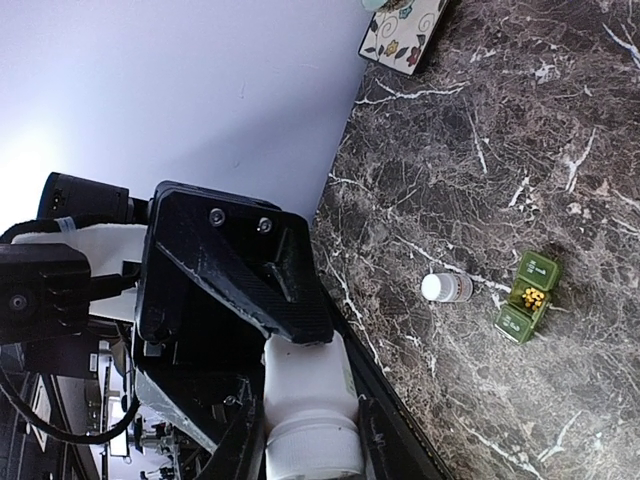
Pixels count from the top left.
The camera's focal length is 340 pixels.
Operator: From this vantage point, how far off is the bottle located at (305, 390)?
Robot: 8.4 cm
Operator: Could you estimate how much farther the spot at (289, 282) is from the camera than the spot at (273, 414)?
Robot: 4.6 cm
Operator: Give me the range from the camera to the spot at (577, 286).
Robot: 25.1 cm
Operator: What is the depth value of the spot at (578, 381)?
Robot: 23.1 cm
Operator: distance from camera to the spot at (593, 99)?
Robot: 23.9 cm
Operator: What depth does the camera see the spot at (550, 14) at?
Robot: 27.1 cm
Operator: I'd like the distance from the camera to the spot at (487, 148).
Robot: 36.4 cm
